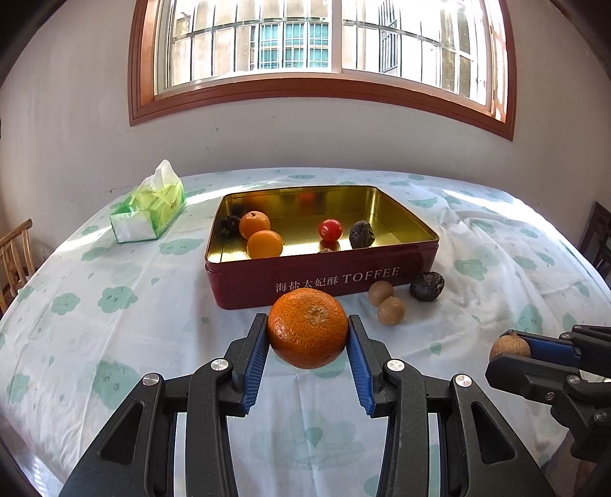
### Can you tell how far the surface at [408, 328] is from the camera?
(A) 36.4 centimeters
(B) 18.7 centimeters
B

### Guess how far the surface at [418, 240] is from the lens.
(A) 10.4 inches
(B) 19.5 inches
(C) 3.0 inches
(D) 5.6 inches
A

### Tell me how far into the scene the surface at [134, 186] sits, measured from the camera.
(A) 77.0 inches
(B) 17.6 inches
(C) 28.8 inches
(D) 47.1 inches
C

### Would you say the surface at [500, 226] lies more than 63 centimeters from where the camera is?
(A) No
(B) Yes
A

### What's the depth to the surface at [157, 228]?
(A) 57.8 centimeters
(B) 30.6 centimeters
B

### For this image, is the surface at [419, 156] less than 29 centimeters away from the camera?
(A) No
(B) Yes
A

